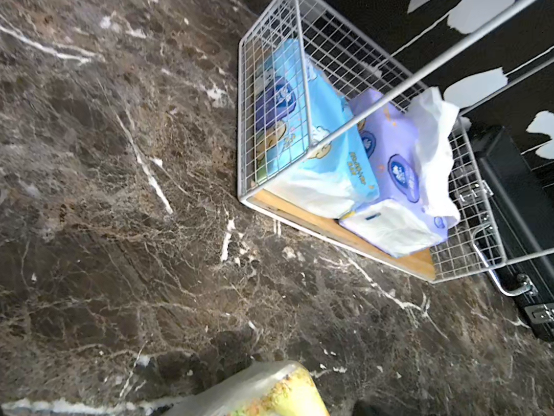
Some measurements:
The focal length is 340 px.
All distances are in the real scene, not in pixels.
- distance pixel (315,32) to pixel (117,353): 53.3 cm
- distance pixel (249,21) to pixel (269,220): 25.1 cm
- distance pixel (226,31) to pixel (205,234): 24.4 cm
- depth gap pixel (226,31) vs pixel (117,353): 21.2 cm
